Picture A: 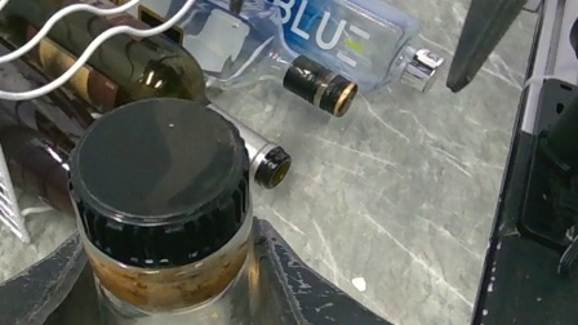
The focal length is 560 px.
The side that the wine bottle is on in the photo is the left.
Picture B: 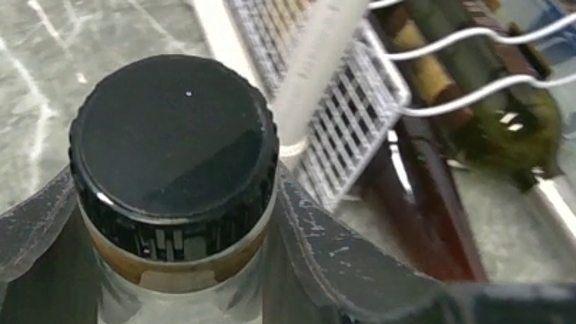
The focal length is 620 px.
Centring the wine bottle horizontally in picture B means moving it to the left.
